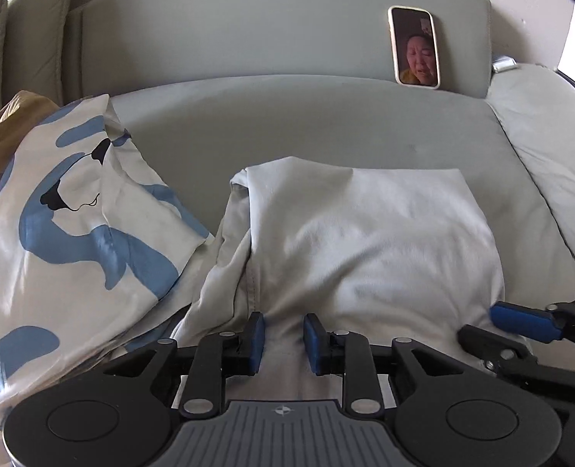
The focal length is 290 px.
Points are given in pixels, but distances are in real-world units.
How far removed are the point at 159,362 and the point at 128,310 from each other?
8.3 cm

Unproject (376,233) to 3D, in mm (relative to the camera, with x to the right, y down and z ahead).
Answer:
(55, 0, 169)

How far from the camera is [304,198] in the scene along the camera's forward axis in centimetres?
18.4

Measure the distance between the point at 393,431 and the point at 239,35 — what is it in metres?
0.570

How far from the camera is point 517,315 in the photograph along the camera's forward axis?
0.425 ft

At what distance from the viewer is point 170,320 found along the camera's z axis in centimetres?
15.4

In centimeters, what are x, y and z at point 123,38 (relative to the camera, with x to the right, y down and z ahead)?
(-35.0, -43.4, 43.1)

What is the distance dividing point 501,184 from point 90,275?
1.261 ft

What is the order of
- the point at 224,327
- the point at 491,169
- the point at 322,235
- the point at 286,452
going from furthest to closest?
the point at 491,169
the point at 322,235
the point at 224,327
the point at 286,452

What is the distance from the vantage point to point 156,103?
379 millimetres

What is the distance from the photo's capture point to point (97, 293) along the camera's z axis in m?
0.139

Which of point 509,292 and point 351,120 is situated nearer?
point 509,292

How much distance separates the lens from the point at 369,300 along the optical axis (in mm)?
150

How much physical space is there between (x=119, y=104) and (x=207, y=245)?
42.1 cm

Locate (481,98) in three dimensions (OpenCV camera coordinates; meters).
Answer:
(0.379, -0.272, 0.416)

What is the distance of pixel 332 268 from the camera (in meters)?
0.157

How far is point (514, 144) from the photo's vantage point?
0.318m

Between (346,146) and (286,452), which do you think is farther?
(346,146)

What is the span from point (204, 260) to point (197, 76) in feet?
1.515

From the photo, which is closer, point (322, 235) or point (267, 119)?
point (322, 235)

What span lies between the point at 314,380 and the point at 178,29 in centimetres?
60.9

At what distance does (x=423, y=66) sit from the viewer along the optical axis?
39.3 centimetres

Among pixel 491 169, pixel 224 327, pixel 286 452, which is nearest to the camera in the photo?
pixel 286 452
